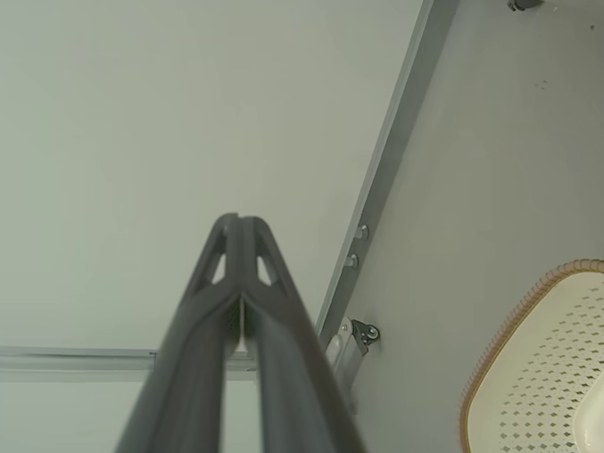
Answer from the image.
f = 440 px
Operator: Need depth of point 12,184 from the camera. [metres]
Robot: 0.769
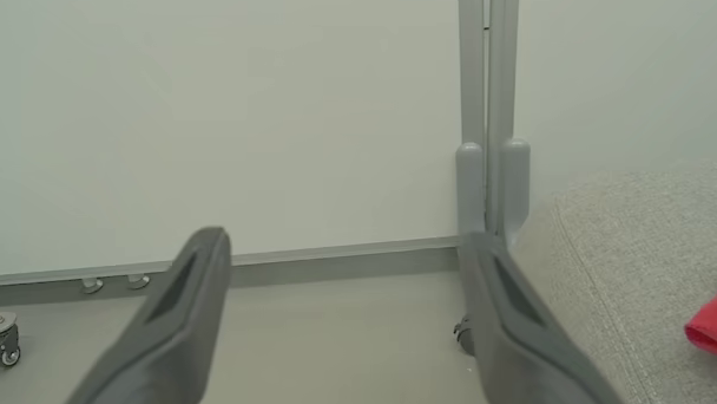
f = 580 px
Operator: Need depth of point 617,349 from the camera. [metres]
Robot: 0.347
